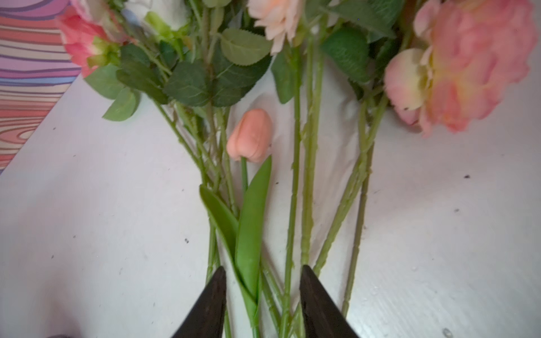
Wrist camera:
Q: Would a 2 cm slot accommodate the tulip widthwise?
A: No.
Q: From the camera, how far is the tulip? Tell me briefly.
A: In camera coordinates, the tulip has a depth of 15.1 cm.
